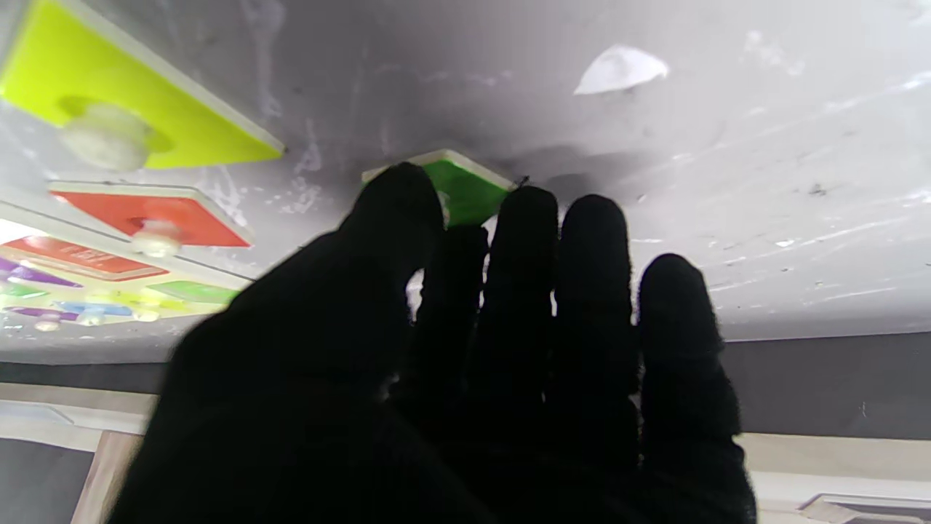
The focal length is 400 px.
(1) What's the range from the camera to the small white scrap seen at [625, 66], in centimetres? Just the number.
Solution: 7.5
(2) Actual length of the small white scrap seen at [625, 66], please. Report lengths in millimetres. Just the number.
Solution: 14
